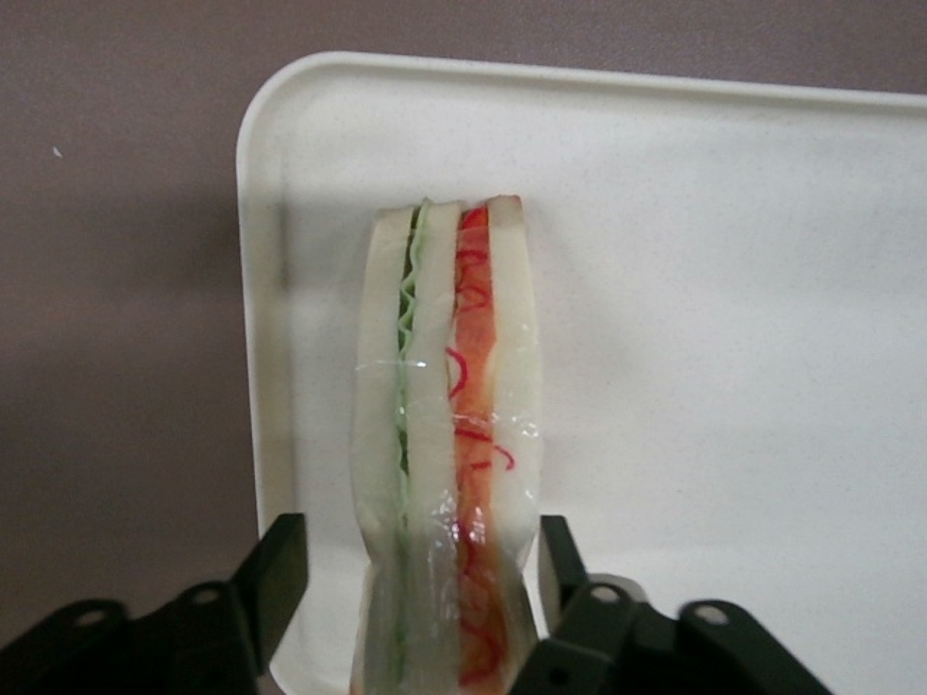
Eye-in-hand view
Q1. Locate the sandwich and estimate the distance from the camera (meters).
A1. (448, 462), 0.145 m

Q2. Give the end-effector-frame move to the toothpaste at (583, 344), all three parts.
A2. I can't spot any toothpaste.

